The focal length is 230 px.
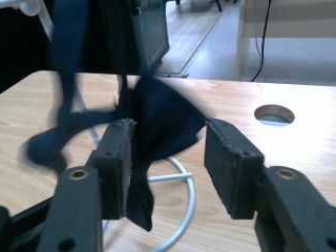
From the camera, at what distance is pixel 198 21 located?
108.83 inches

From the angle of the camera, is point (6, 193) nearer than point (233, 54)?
Yes

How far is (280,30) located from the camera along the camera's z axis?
1.27 m

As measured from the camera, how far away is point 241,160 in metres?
0.07

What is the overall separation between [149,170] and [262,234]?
0.671ft

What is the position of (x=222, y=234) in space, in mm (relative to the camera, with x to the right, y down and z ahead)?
(48, 97, 207)

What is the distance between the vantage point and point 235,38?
2.19m

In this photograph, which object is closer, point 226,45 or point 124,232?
point 124,232

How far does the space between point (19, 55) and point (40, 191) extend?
44.97 inches

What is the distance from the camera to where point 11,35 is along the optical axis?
106.2 centimetres

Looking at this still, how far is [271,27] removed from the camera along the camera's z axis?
1270 mm

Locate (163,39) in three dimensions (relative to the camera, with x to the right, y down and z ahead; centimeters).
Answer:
(-4.5, -76.2, 200.7)

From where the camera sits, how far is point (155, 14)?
1.78 metres

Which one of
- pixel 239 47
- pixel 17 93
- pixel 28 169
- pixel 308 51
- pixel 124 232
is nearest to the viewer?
pixel 124 232

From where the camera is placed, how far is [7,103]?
17.60 inches

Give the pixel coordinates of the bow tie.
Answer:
(160, 126)

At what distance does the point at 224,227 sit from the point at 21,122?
1.207 feet

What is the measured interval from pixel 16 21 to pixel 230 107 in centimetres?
123.4
